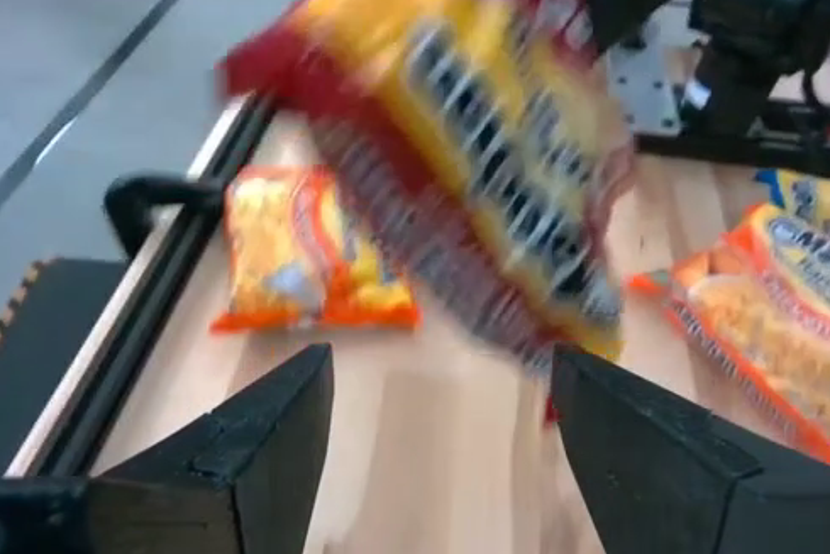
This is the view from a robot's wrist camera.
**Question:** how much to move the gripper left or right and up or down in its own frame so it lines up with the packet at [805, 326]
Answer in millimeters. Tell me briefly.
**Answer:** It's 213mm to the right and 74mm down.

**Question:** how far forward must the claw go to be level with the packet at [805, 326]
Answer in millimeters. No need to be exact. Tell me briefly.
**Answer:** 173mm ahead.

